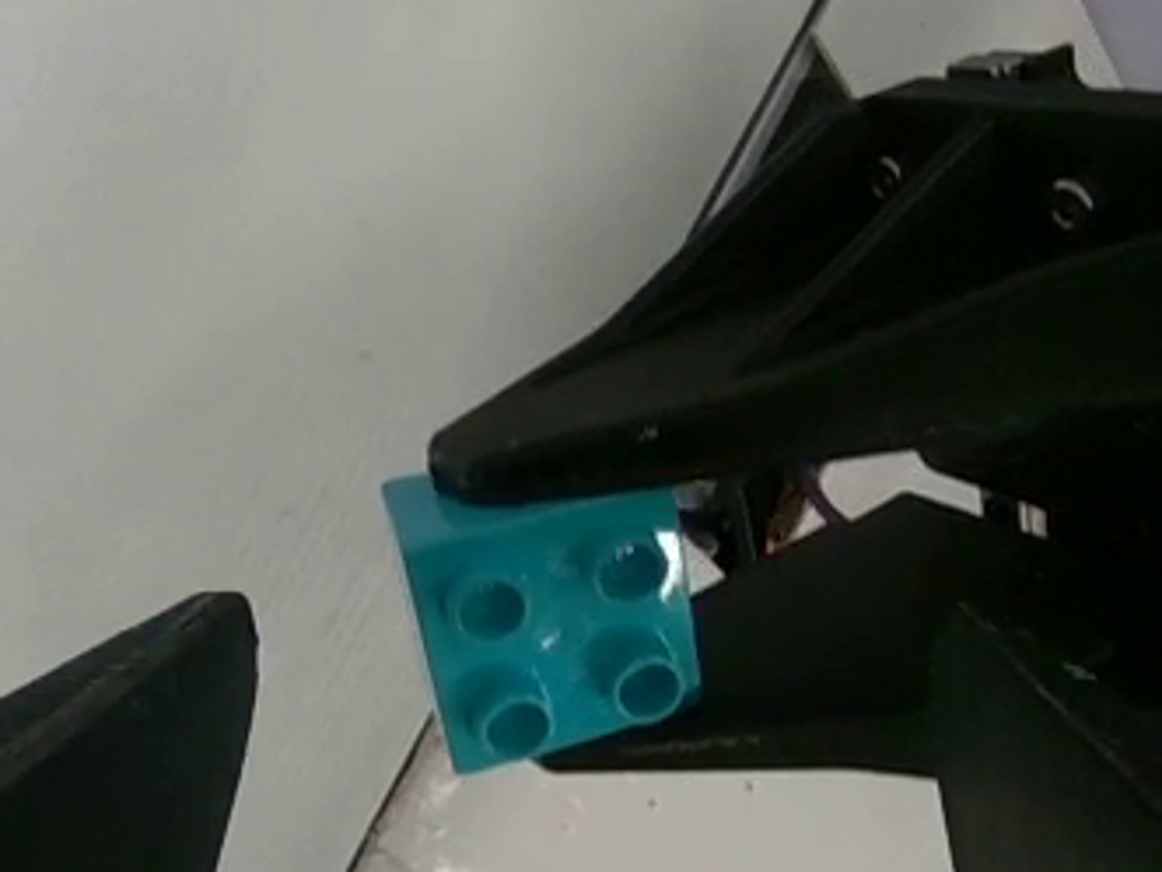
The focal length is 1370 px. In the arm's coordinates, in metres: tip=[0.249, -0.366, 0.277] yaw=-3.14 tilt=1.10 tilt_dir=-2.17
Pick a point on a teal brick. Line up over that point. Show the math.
Teal brick: pixel (551, 625)
Spot straight below the gripper: (546, 619)
Offset right in the image ≈ 0.001 m
Offset up in the image ≈ -0.001 m
Image right, in the arm's axes = (cos(yaw), sin(yaw)) = (cos(-3.14), sin(-3.14)) = (-1.000, -0.002)
Image up, in the arm's axes = (-sin(yaw), cos(yaw)) = (0.002, -1.000)
Move = offset right × image right + offset up × image up = 0.001 × (-1.000, -0.002) + (-0.001) × (0.002, -1.000) = (-0.001, 0.001) m
Target = tip + move = (0.249, -0.366) + (-0.001, 0.001) = (0.248, -0.365) m
Distance to move = √((-0.001)² + 0.001²) = 0.001 m
Lined up to begin with (within 0.02 m)? 0.001 < 0.02, so yes
